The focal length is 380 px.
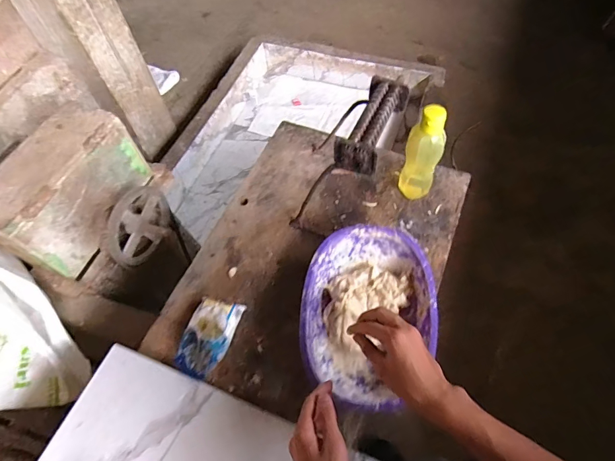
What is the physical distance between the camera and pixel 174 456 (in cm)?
59.7

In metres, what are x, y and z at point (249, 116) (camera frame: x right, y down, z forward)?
(-0.329, -0.656, 2.209)

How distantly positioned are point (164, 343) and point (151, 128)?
1.58 m

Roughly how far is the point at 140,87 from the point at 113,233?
4.000 ft

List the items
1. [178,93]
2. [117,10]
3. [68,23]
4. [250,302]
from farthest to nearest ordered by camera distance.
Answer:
[178,93]
[117,10]
[68,23]
[250,302]

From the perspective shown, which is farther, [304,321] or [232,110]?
[232,110]

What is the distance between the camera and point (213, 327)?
0.67 metres

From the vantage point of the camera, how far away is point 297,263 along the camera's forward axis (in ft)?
2.49

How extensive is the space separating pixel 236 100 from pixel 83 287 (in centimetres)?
143.9

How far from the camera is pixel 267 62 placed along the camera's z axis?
2.32 m

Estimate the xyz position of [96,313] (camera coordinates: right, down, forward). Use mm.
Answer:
(-526, 209, 991)

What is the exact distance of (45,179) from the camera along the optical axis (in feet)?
2.69

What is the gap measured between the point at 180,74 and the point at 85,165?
179.7cm

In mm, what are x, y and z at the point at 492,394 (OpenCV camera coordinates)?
(826, 731, 1631)

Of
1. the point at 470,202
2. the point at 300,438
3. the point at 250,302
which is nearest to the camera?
the point at 300,438

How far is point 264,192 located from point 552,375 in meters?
1.46

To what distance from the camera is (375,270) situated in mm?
713

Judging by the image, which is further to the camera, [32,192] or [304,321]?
[32,192]

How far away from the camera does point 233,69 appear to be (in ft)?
7.16

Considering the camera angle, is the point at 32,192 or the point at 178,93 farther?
the point at 178,93

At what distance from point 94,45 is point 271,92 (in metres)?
0.92

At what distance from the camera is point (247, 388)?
0.64 metres

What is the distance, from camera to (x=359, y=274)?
27.48 inches
